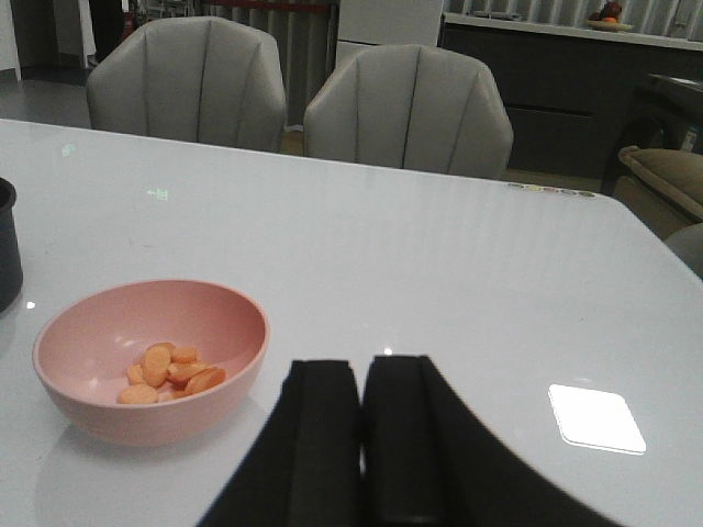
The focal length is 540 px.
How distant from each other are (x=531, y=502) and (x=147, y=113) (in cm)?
144.2

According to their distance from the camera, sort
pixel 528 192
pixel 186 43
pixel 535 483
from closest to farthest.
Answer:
pixel 535 483 < pixel 528 192 < pixel 186 43

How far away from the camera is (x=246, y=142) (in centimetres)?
132.5

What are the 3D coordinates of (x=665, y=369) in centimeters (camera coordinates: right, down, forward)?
(26.6, 10.0, 45.8)

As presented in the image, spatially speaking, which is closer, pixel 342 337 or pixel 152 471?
pixel 152 471

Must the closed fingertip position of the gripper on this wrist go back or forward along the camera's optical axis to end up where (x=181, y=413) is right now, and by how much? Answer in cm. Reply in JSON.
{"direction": "forward", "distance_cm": 16.8}

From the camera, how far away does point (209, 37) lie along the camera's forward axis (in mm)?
1366

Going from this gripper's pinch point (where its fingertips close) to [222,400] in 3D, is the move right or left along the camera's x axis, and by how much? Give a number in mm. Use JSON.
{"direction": "left", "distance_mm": 72}

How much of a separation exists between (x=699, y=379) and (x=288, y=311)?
348 millimetres

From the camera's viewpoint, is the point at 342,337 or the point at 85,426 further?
the point at 342,337

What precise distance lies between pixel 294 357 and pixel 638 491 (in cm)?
24.5

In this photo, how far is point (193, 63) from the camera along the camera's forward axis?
1360 millimetres

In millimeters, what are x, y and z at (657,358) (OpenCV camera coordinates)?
(266, 93, 471)

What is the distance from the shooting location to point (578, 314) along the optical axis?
526 mm

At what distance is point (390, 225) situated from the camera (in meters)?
0.684

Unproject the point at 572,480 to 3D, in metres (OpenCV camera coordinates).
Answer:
(0.139, 0.142, 0.338)

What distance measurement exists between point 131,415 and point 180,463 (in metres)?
0.060

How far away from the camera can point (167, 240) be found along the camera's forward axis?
0.580 m

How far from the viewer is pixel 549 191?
870 mm

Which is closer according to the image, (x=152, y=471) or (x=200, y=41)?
(x=152, y=471)

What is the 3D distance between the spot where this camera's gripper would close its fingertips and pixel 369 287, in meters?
0.416

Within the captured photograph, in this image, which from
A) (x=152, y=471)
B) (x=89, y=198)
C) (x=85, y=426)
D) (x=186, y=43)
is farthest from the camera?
(x=186, y=43)

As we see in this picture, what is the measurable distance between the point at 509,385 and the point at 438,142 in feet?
3.081

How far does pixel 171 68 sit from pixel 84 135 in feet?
1.678

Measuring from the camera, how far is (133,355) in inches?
14.63

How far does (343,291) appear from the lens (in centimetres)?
52.0

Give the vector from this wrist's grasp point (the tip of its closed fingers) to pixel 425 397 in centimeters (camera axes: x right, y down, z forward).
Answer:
(1.0, -0.6, -2.2)
